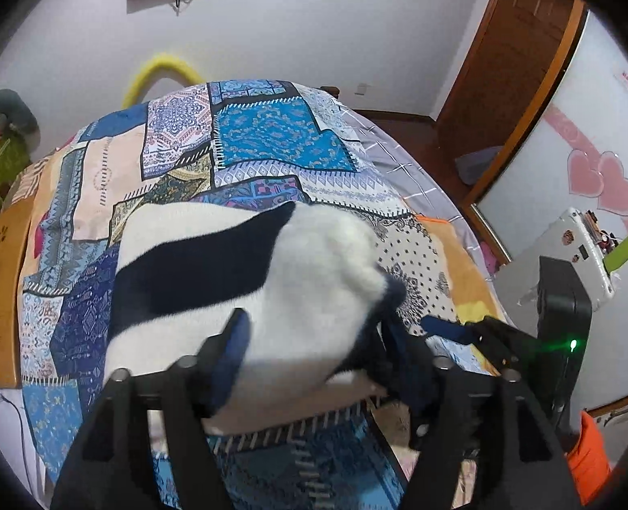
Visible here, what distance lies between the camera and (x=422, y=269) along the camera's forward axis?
37.9cm

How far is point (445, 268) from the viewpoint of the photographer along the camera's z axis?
0.397 meters

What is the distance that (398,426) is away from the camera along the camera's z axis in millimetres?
170

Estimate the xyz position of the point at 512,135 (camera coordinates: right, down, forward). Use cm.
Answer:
(94.8, -56.9, 80.0)

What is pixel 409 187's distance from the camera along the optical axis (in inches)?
20.06

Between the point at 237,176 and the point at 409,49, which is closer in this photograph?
the point at 237,176

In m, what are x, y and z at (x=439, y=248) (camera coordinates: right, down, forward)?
(0.226, -0.011, 0.408)

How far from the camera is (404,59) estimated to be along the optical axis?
4.317ft

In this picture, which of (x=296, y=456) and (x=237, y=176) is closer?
(x=296, y=456)

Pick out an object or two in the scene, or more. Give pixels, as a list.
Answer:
- folded cream-and-navy sweater (242,281)

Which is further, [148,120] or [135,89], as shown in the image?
[135,89]

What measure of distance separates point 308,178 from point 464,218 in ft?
4.142

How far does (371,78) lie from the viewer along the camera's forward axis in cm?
140.9

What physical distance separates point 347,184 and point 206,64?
46.90 inches

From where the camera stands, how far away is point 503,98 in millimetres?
1153

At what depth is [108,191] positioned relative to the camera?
372 mm

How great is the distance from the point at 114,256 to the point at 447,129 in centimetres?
238.2

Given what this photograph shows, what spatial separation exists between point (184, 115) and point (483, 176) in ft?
4.477
